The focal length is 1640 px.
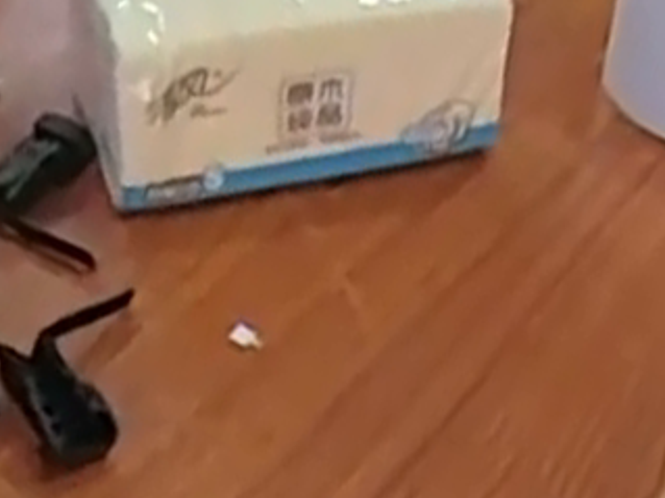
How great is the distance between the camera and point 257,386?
1.608 feet

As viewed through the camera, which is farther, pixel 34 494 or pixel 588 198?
pixel 588 198

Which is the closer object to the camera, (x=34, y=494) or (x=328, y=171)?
(x=34, y=494)

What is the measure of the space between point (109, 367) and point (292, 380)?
5.5 centimetres

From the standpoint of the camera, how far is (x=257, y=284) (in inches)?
20.53

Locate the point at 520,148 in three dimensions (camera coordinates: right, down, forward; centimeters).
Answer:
(6.5, -3.5, 56.6)

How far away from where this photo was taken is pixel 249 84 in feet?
1.689

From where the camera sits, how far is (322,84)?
524 millimetres

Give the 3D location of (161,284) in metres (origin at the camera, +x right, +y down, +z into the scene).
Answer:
(-0.054, 0.011, 0.518)

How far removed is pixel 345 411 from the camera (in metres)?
0.483

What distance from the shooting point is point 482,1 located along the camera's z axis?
1.730 feet

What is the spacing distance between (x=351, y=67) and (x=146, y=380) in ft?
0.401

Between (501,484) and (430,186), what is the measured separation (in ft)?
0.438

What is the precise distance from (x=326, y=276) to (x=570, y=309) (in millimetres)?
78

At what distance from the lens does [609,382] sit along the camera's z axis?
0.493 meters

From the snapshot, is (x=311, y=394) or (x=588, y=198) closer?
(x=311, y=394)

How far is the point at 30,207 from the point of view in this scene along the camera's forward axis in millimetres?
532

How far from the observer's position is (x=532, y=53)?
0.608 metres

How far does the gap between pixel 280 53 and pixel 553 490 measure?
0.520 feet

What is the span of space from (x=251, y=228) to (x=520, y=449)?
126mm

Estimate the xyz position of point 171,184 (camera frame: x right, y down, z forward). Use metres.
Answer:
(-0.052, -0.021, 0.531)
